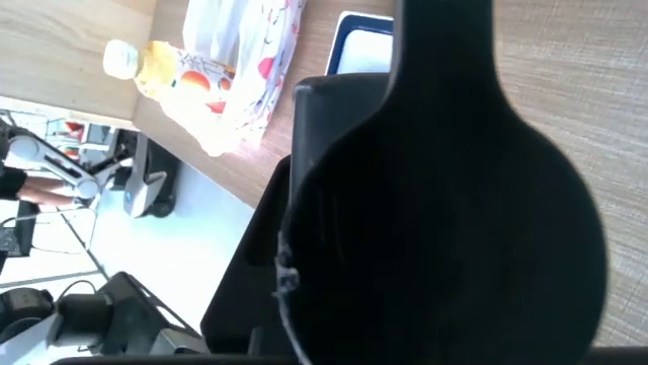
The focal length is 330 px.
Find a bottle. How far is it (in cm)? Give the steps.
Position in the image: (172, 72)
Opposite edges: (156, 99), (175, 48)
Span in the image = √((175 - 156)² + (99 - 48)²) = 54 px
Actual span ≈ 6.7 cm
Distance = focal length × actual span / span in the image = 330 × 6.7 / 54 = 40.9 cm
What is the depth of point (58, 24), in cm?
60.4
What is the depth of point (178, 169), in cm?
197.8
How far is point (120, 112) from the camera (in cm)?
73.1
